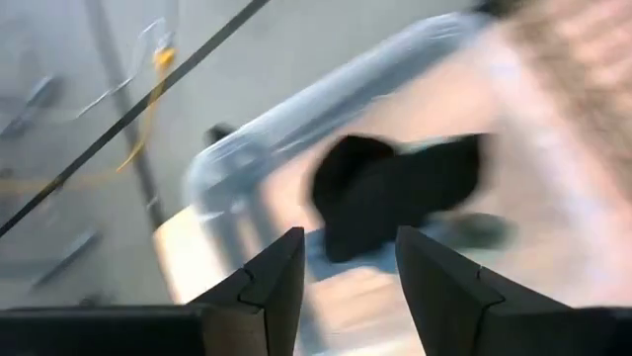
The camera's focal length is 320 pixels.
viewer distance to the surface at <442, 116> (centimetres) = 33
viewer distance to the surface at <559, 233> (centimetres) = 28
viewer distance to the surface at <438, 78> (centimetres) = 33
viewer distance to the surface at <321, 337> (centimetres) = 35
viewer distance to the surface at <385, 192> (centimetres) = 19
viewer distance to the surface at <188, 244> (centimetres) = 45
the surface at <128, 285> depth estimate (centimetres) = 164
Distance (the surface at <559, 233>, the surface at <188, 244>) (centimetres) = 43
